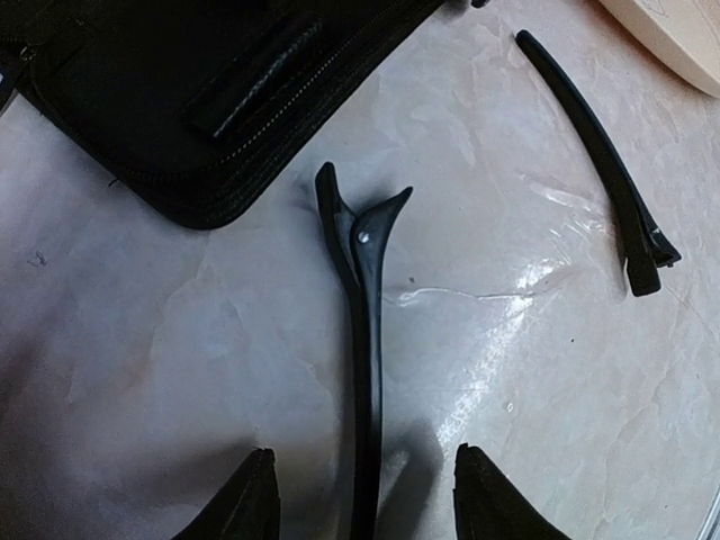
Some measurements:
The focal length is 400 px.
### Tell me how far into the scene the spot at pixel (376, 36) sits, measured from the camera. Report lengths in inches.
4.5 inches

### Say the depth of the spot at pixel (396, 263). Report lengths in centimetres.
11.4 centimetres

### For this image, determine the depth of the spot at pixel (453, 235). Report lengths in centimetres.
11.8 centimetres

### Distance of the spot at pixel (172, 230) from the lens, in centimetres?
10.4 centimetres

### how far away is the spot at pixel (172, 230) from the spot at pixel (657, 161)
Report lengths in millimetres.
200 millimetres

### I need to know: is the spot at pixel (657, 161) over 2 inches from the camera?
yes

